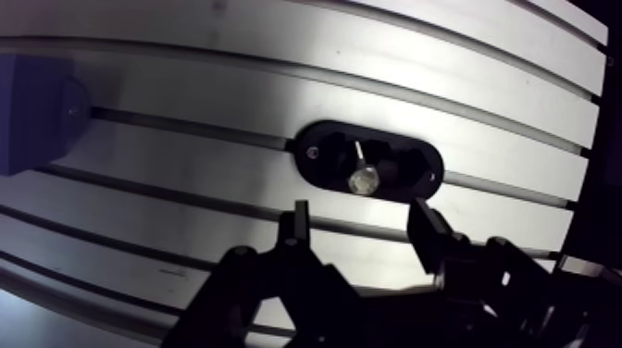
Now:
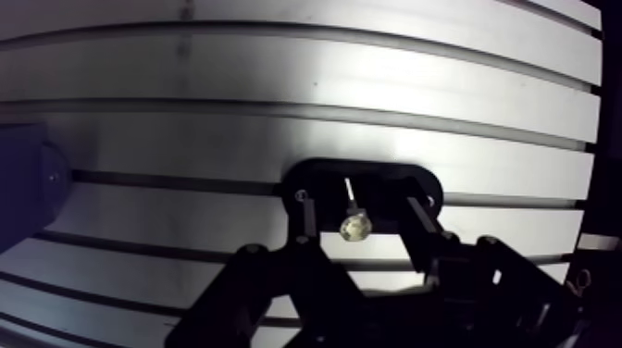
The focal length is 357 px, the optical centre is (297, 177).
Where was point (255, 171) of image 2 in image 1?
[272, 126]
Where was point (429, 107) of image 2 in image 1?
[439, 89]
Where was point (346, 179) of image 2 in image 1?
[356, 142]
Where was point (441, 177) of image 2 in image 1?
[444, 155]
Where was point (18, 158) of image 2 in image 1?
[43, 86]
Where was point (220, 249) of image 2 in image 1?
[226, 197]
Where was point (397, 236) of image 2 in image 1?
[401, 206]
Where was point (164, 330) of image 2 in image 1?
[159, 279]
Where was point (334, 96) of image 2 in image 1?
[354, 66]
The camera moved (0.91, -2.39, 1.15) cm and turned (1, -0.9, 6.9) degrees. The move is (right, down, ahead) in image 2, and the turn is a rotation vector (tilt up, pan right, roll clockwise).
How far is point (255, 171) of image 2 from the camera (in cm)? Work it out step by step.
Match in image 1: (272, 126)
Lens distortion: small
With the camera's turn undone = (272, 126) rotated by (-1, 0.9, -6.9) degrees = (272, 135)
Shift in y = 135 - 171 = -36 px
Pixels from centre = 135 - 177 = -42 px
Depth = (focal length * move down - pixels from centre * move ahead) / shift = (357 * (-2.39) - (-42) * 1.15) / (-36) = (-853.23 - (-48.3)) / (-36) = -804.93 / (-36) = 22.4 cm
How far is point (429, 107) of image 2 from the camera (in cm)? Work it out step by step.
Match in image 1: (439, 89)
Lens distortion: too large to triangulate
Depth by eye ≈ 21.5 cm
